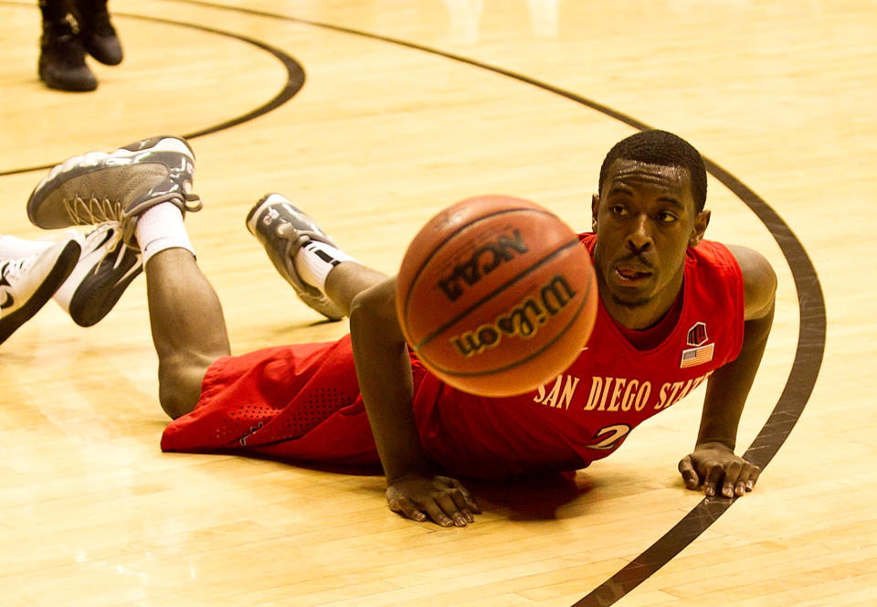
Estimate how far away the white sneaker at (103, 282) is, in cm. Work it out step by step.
Opposite edges: (120, 229), (61, 306)
Real size across the view: about 24.8 cm
Size in pixels = sqrt((120 - 61)^2 + (306 - 229)^2) = 97 px
Focal length: about 2690 px
Depth = focal length * real size / size in pixels = 2690 * 24.8 / 97 = 687.8 cm
